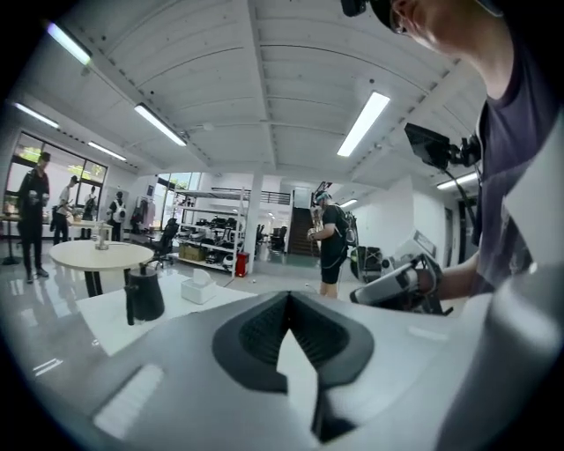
What is the distance between the camera and the spot at x=371, y=158? Looking through the camera, the spot at x=371, y=158 is about 220 cm away.
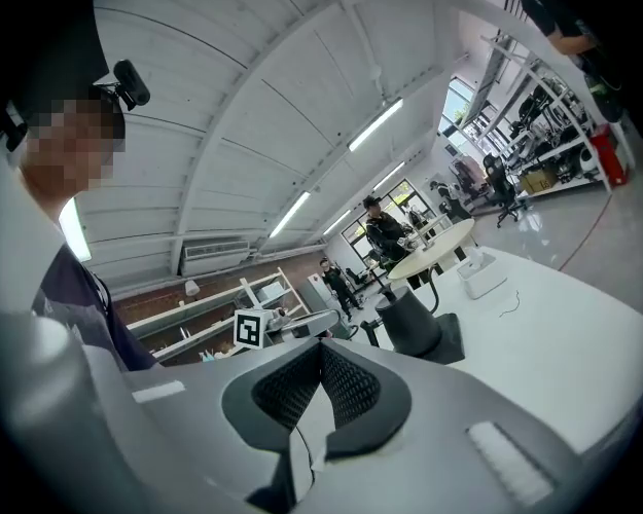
What is the distance between the camera and the spot at x=433, y=346? Looking through the camera, the spot at x=433, y=346 is about 29 cm away.
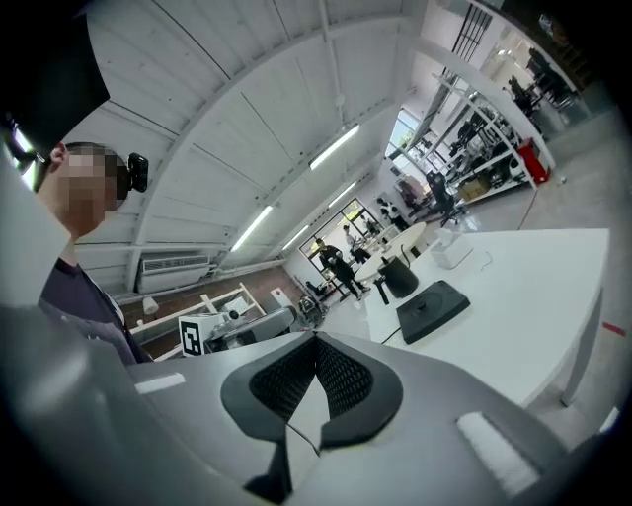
What is the distance between the camera and the spot at x=383, y=126? Looking through the camera, the spot at x=383, y=126 is about 299 cm away.
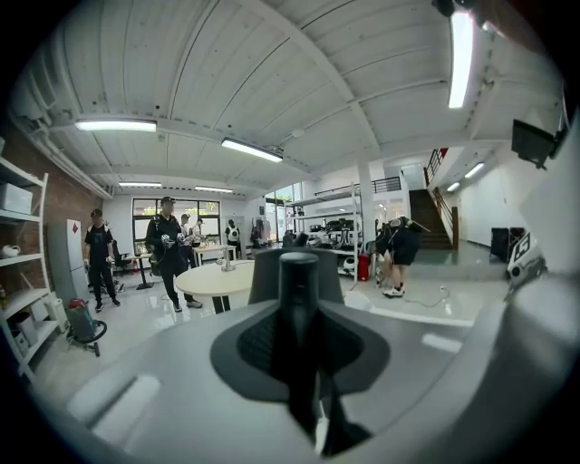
What is the distance between the camera and the spot at x=314, y=145? Looking through the camera, the spot at x=314, y=145 is about 264 cm away.
